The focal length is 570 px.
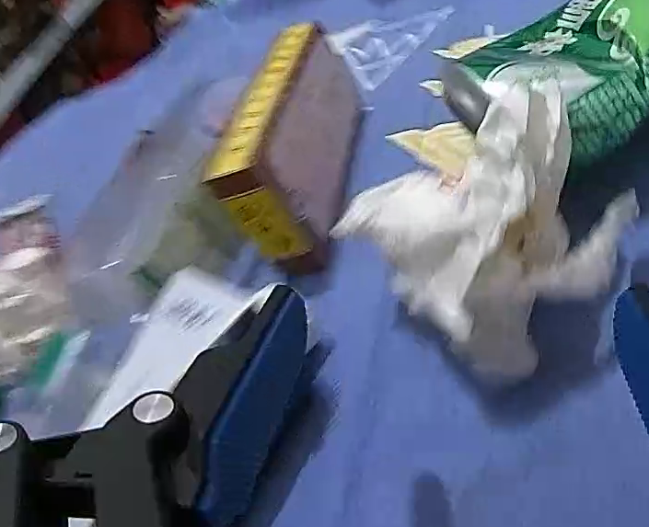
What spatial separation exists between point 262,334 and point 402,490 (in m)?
0.085

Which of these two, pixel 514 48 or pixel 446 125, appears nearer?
pixel 514 48

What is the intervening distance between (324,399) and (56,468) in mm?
127

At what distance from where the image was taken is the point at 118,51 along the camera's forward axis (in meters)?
1.807

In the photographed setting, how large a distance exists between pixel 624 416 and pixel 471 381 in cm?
5.0

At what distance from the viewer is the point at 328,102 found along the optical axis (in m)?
0.266

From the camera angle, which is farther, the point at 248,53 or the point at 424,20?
the point at 248,53

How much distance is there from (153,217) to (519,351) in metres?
0.146

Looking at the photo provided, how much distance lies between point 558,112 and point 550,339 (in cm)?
7.2

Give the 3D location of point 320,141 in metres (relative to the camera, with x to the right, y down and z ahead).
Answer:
(-0.002, -0.054, 0.252)

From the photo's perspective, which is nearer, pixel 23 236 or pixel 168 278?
pixel 168 278

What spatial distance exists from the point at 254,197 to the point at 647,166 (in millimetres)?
148

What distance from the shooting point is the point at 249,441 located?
0.092 meters

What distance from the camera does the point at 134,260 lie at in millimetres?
209

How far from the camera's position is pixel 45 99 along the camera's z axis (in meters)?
1.519

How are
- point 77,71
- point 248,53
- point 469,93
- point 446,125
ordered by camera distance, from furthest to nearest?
1. point 77,71
2. point 248,53
3. point 446,125
4. point 469,93

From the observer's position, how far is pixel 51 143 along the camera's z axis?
0.621 metres

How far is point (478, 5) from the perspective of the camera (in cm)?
33.1

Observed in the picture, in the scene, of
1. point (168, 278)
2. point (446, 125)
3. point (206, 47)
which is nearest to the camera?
point (168, 278)

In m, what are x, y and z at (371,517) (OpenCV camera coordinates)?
(0.010, 0.078, 0.162)

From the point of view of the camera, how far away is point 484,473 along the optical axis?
0.152m

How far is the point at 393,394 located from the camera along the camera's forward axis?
0.186m

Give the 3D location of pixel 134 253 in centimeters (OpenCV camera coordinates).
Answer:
(-7.3, -0.2, 21.1)
